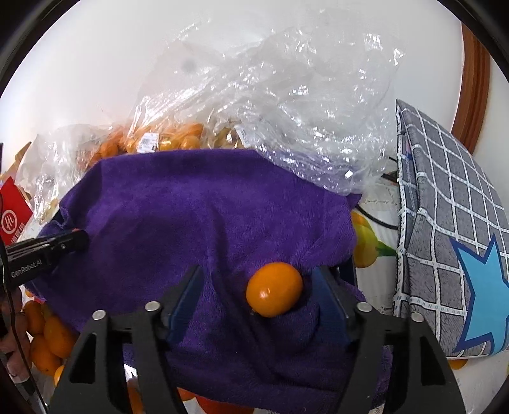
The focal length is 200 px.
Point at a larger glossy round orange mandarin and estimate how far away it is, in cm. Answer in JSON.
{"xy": [273, 291], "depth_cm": 10.8}
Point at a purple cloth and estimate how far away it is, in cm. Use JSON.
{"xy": [228, 211], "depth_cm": 18.3}
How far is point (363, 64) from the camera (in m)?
0.116
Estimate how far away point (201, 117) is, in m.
0.273
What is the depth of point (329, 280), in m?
0.092
